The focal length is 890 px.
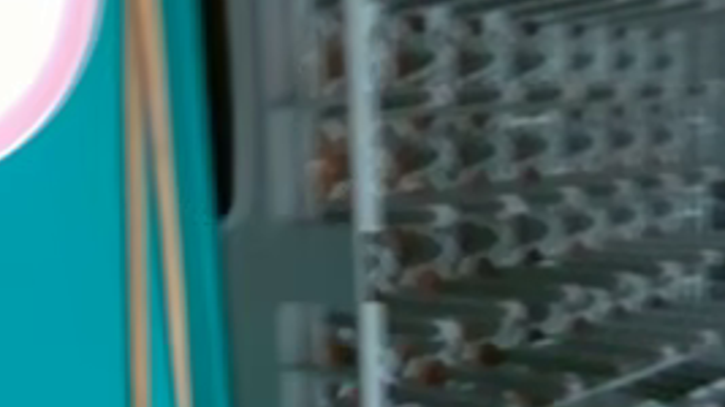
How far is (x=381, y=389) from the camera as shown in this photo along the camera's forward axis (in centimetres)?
37.1

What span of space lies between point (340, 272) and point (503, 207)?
0.569ft

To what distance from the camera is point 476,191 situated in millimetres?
505

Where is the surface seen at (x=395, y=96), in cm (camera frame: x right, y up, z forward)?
(1.4, 5.3, 46.8)

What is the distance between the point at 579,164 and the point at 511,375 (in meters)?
0.145

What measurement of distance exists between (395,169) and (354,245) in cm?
10.8

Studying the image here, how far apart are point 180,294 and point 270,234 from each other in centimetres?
5.2

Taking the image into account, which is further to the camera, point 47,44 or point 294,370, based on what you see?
point 294,370

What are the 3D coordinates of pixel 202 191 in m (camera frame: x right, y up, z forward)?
(-0.075, 0.006, 0.406)

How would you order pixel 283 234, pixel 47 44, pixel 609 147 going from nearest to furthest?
pixel 47 44 → pixel 283 234 → pixel 609 147

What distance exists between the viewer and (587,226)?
579mm

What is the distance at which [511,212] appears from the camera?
0.524 m

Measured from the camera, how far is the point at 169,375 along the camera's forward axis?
15.92 inches

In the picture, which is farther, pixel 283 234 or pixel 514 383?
pixel 514 383

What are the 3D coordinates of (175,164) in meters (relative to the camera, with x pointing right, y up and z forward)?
(-0.087, 0.018, 0.407)

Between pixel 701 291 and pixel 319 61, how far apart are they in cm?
38.3

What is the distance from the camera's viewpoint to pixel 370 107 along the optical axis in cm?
36.4

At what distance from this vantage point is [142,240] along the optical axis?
1.286ft

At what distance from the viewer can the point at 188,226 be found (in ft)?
1.335

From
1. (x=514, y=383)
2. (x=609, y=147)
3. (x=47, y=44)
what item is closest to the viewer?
(x=47, y=44)

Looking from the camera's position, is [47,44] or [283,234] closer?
[47,44]

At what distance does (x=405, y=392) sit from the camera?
0.465 meters

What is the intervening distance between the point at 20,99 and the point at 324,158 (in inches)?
4.99
